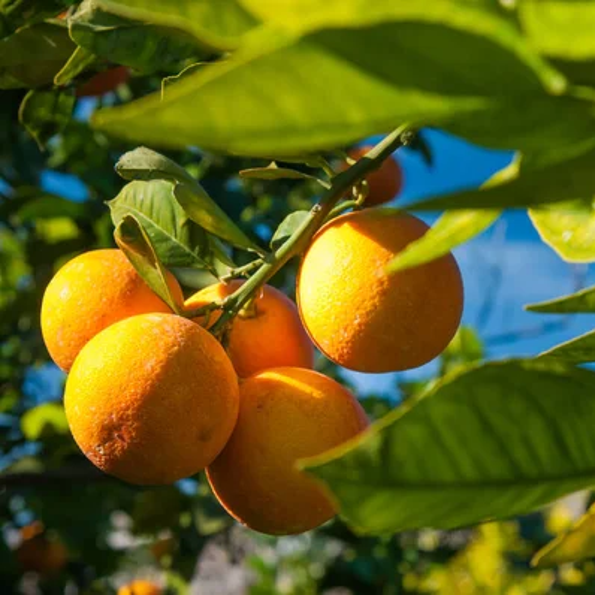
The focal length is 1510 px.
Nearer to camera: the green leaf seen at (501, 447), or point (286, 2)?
Point (286, 2)
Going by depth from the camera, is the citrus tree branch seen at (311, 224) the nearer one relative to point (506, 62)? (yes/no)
No
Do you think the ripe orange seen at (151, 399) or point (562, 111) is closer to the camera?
Point (562, 111)
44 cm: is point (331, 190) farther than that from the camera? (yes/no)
Yes
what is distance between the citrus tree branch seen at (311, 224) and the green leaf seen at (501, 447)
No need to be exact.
Approximately 25 cm
